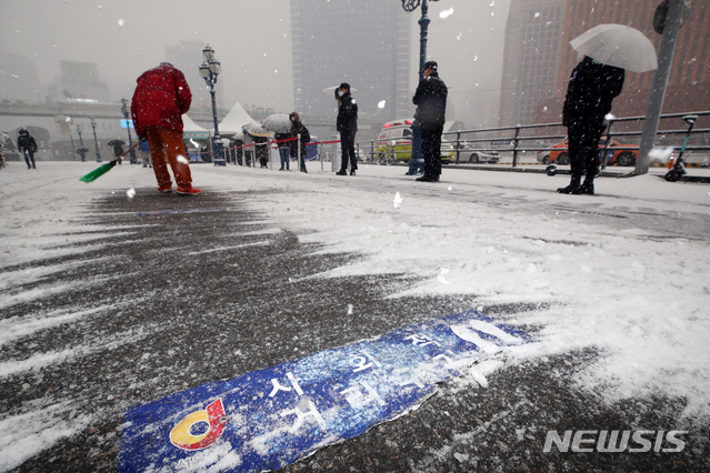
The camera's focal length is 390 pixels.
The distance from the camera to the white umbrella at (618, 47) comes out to 4.5 m.
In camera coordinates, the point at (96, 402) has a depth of 1.4 m.
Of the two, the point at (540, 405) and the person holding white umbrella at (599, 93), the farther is the person holding white umbrella at (599, 93).
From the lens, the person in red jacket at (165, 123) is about 4.7 m away.
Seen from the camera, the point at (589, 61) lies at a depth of 4.5 m.
